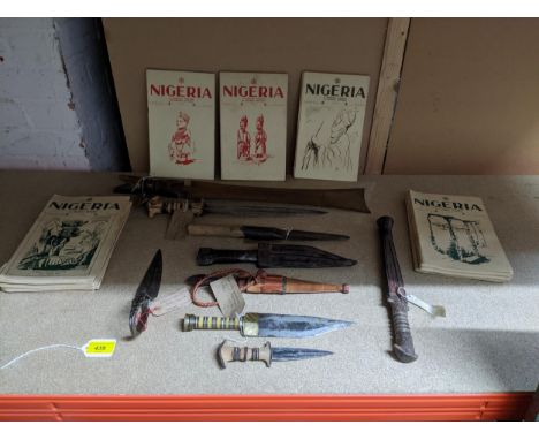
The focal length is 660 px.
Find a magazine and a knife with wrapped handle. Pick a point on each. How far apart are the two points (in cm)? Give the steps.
Magazine: at (455, 237), depth ≈ 124.2 cm
Knife with wrapped handle: at (396, 294), depth ≈ 113.3 cm
Gap across the image ≈ 16.3 cm
Depth gap = 124.2 − 113.3 = 10.9 cm
Distance = √(gap across the image² + depth gap²) = √(16.3² + 10.9²) = 19.6 cm
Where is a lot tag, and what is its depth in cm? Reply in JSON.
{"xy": [228, 296], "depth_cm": 114.1}
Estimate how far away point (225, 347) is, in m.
1.052
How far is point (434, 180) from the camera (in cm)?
144.4
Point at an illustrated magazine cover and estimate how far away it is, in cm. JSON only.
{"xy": [181, 123], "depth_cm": 136.4}
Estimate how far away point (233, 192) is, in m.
1.363
